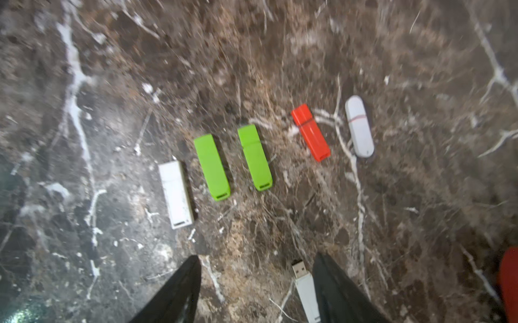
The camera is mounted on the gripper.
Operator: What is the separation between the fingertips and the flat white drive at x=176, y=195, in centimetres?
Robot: 10.4
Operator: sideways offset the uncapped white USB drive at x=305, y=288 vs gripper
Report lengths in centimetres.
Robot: 4.3 right
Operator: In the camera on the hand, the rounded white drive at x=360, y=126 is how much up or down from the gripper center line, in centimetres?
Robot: 3.3 up
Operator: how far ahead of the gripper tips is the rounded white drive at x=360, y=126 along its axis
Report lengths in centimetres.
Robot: 12.1
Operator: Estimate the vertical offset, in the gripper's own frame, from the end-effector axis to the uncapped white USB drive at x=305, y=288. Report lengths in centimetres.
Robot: 9.1 down
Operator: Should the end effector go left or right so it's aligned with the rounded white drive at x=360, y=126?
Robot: right
